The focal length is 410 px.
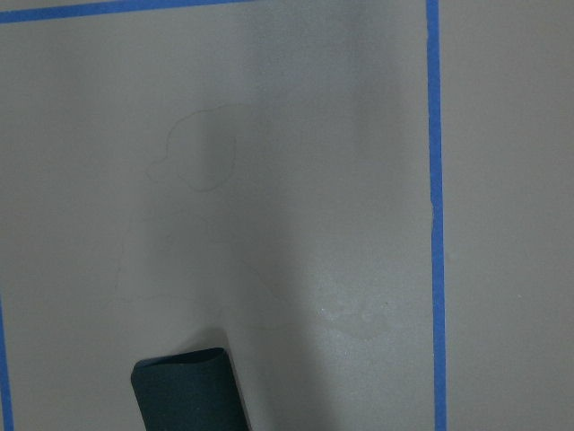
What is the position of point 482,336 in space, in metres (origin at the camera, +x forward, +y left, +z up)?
(0.350, -0.165, -0.103)

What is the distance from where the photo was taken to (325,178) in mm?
350

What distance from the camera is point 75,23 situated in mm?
357

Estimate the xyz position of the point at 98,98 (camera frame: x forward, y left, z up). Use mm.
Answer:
(361, 165, 101)

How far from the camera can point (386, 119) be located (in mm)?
343

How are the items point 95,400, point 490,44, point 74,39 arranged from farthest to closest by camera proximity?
point 95,400 → point 74,39 → point 490,44

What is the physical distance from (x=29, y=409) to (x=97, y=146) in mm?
257

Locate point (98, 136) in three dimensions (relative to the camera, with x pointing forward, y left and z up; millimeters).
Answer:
(363, 166, 68)

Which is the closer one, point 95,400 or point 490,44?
point 490,44

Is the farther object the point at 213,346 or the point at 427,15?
the point at 213,346

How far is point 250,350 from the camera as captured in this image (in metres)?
0.369

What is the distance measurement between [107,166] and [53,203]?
0.200ft

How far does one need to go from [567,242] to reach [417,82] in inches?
7.09

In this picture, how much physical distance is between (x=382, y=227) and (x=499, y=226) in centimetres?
9.5

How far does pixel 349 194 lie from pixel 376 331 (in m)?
0.121

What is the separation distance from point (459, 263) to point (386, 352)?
0.098m

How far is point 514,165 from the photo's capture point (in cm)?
33.7

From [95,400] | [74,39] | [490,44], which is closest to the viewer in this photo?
[490,44]

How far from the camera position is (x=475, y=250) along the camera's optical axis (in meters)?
0.345

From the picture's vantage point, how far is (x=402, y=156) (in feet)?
1.128

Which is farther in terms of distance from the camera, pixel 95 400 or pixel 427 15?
pixel 95 400

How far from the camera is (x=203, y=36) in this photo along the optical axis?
34.9 centimetres

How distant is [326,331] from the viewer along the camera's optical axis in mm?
361
